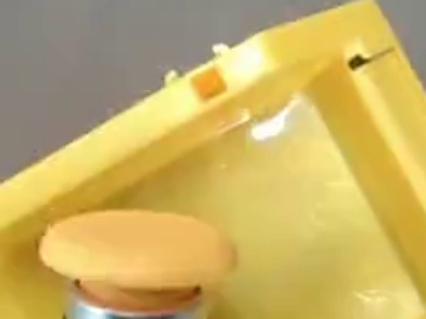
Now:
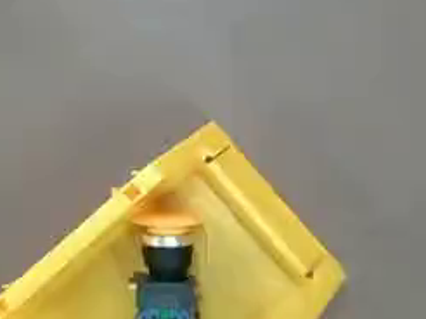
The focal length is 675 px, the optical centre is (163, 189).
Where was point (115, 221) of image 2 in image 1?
[159, 136]
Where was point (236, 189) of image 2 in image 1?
[395, 129]
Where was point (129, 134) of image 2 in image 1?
[201, 5]
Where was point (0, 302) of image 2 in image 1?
out of view
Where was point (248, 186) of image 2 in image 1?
[415, 128]
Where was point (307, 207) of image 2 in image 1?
out of view
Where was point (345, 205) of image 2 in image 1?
out of view
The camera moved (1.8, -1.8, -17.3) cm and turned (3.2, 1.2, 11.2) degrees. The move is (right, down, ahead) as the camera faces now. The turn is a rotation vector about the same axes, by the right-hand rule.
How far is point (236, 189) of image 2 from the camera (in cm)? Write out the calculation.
In image 1: (395, 129)
Lens distortion: small
Without the rotation = (395, 129) rotated by (-3.2, -1.2, -11.2) degrees = (366, 125)
Disparity in x = 366 - 236 = 130 px
Pixels from centre = 366 - 163 = 203 px
Depth = (focal length · move right - pixels from centre · move ahead) / disparity = (675 · 1.8 - 203 · (-17.3)) / 130 = (1215 - (-3511.9)) / 130 = 4726.9 / 130 = 36.4 cm
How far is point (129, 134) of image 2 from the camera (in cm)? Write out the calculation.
In image 1: (201, 5)
Lens distortion: small
Without the rotation = (201, 5) rotated by (-3.2, -1.2, -11.2) degrees = (154, 42)
Disparity in y = 42 - 134 = -92 px
Pixels from centre = 42 - 189 = -147 px
Depth = (focal length · move down - pixels from centre · move ahead) / disparity = (675 · (-1.8) - (-147) · (-17.3)) / (-92) = (-1215 - 2543.1) / (-92) = -3758.1 / (-92) = 40.8 cm
